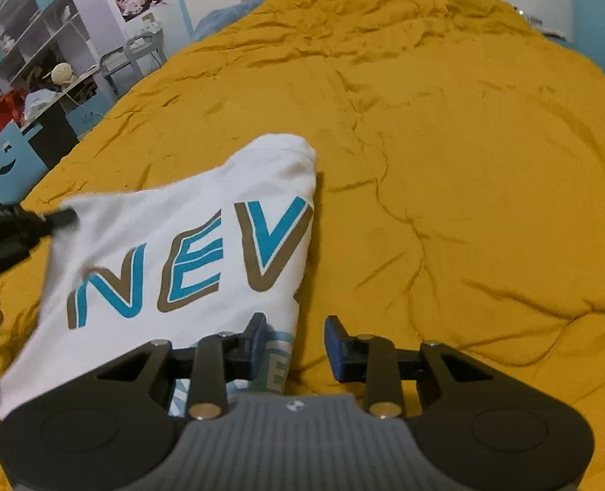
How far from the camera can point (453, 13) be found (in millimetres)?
730

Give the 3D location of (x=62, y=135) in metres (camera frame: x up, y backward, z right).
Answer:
(0.788, -1.549, -1.681)

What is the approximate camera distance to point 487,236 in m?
0.189

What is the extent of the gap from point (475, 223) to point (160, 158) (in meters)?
0.443

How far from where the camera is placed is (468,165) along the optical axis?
0.243m

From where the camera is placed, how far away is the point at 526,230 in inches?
7.09

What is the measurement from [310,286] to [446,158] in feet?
0.585

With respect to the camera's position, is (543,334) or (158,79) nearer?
(543,334)

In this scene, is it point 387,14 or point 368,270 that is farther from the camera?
point 387,14

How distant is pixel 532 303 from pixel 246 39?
3.722 feet

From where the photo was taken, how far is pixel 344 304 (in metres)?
0.190

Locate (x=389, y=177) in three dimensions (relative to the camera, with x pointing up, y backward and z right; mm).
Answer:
(61, -261, 78)

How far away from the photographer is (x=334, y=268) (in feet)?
0.693

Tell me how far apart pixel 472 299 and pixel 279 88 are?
20.13 inches

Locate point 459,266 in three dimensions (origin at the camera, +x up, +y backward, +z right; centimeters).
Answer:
(-1.3, -18.2, 10.3)

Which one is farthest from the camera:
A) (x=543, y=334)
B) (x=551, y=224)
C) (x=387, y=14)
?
(x=387, y=14)

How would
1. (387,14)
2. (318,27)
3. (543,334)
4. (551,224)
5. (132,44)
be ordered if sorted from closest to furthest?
(543,334)
(551,224)
(387,14)
(318,27)
(132,44)

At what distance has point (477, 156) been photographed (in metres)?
0.246

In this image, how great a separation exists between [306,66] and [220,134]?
1.080ft

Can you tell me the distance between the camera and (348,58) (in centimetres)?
57.7

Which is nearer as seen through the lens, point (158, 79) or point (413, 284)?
point (413, 284)

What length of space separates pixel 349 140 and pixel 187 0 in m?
1.743

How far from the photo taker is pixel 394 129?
0.315 meters
